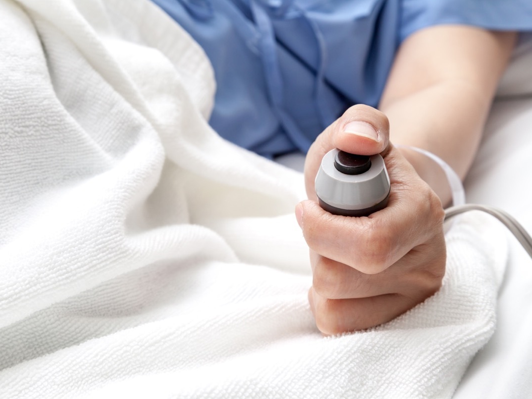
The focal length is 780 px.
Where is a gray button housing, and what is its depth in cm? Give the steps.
Position in the image: (352, 188)
Endpoints: (315, 185), (389, 190)
Size in the image = √((389 - 315)² + (190 - 185)²) = 74 px
Real size ≈ 3.4 cm
Depth = focal length × real size / size in the image = 780 × 3.4 / 74 = 35.8 cm
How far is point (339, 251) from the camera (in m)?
0.36
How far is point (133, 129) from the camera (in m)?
0.45
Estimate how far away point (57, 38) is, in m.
0.45
